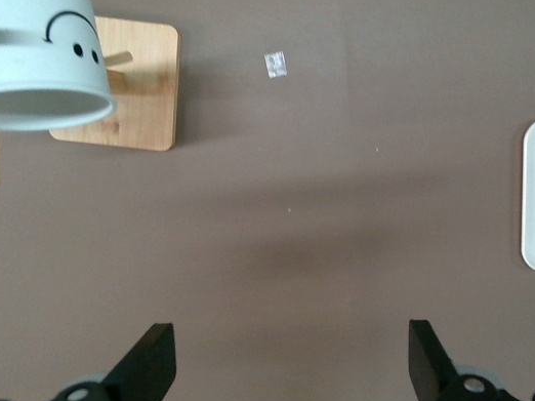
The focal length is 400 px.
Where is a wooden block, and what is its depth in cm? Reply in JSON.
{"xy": [143, 82], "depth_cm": 51.0}
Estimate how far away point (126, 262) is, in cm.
55.7
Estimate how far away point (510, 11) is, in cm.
51.2
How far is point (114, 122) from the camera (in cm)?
51.8
